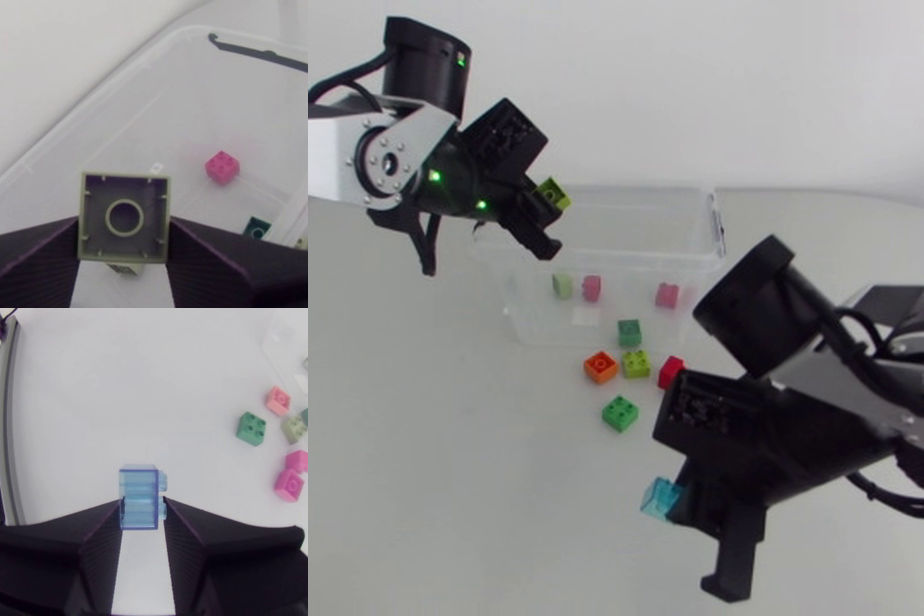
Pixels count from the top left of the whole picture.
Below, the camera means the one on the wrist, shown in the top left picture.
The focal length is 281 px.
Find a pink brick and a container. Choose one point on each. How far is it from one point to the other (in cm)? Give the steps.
Pink brick: at (223, 166), depth ~ 32.5 cm
Container: at (282, 58), depth ~ 20.5 cm
Offset in the image plane ~ 10.1 cm
Depth offset = 32.5 - 20.5 = 12.0 cm
Distance = sqrt(offset in the image plane**2 + depth offset**2) = sqrt(10.1**2 + 12.0**2) = 15.7 cm
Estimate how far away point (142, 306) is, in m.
0.269
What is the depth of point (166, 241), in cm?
9.2
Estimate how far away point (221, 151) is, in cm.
33.9
